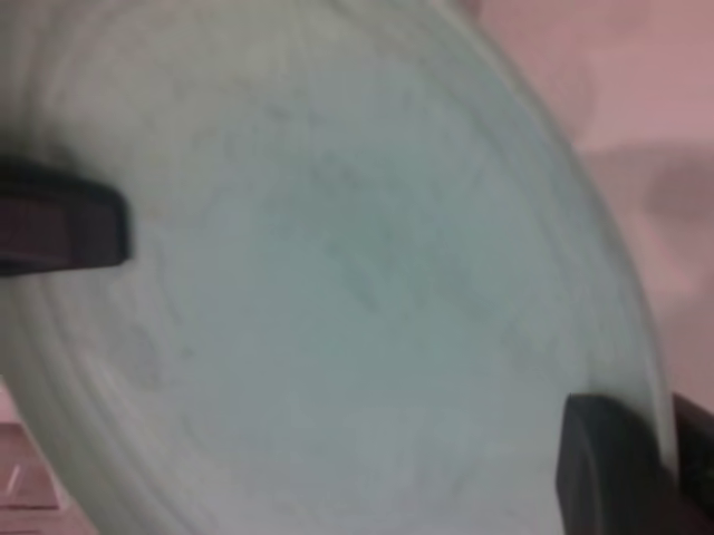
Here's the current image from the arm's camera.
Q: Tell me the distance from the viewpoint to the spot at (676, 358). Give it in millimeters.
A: 218
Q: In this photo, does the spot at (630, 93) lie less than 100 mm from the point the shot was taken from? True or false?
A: False
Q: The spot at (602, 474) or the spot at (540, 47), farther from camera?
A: spot at (540, 47)
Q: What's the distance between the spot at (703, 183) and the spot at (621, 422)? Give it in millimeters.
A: 143
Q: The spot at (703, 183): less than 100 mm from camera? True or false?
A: False
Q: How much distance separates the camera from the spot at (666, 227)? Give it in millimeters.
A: 229
